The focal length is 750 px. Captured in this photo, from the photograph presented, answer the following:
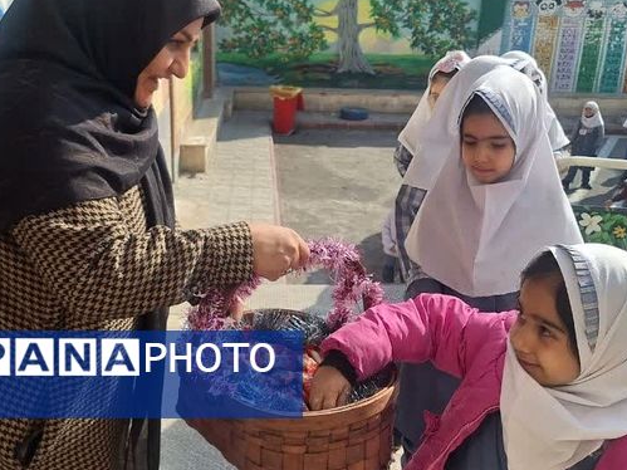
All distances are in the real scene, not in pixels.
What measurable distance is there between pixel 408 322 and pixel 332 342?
0.20m

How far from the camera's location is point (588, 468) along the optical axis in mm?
1592

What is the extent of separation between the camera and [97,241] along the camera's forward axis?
138 cm

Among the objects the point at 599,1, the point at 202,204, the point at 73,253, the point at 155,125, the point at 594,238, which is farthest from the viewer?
the point at 599,1

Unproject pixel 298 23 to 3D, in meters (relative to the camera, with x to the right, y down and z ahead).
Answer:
(-0.22, -3.13, 11.19)

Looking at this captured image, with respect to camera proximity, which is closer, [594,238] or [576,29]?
[594,238]

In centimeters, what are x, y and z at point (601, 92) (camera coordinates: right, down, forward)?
(445, -221, 1163)

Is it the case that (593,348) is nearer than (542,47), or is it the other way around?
(593,348)

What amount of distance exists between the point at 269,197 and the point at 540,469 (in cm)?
564

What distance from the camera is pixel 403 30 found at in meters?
11.4

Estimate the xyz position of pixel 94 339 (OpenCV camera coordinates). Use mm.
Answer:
(-456, 219, 1579)

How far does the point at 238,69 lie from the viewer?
11350 mm

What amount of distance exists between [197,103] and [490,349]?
8.27m

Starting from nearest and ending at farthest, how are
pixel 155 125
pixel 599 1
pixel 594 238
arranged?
1. pixel 155 125
2. pixel 594 238
3. pixel 599 1

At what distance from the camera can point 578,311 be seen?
1424mm

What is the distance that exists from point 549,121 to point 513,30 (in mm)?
7732

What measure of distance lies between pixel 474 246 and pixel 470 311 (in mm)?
456

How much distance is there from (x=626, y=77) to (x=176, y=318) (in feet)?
32.7

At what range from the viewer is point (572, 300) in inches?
56.4

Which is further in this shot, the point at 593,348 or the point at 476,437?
the point at 476,437

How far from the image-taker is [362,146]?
10.1 meters

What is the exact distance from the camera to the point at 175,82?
22.1 feet

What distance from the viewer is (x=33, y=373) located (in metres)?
1.58
